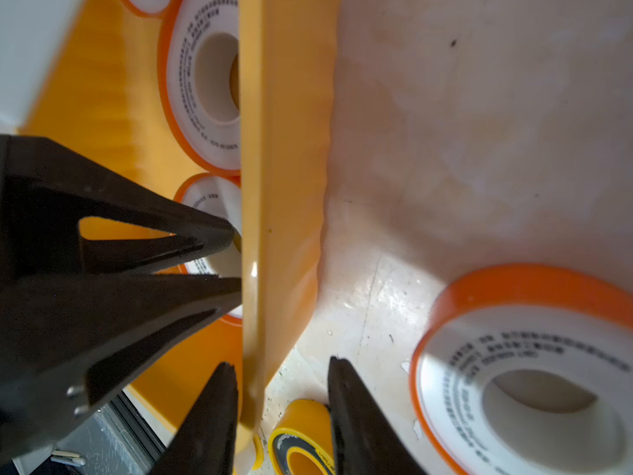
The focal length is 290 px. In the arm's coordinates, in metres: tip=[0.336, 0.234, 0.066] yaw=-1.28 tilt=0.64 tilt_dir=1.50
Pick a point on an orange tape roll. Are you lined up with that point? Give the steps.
Orange tape roll: at (510, 420)
Where the gripper would land, going straight down: (349, 301)
Gap right in the picture: about 0.063 m
Gap up in the picture: about -0.013 m
Picture right, in the arm's axes = (cos(yaw), sin(yaw)) = (cos(-1.28), sin(-1.28)) = (0.287, -0.958)
Picture up, in the arm's axes = (-sin(yaw), cos(yaw)) = (0.958, 0.287)
Move = gap right * picture right + gap up * picture up = 0.063 * (0.287, -0.958) + (-0.013) * (0.958, 0.287) = (0.006, -0.064) m
Goal = tip + move = (0.336, 0.234) + (0.006, -0.064) = (0.342, 0.170) m
Length of the move = sqrt(0.006^2 + (-0.064)^2) = 0.064 m
Lined up (within 0.02 m)? 0.064 >= 0.02, so no
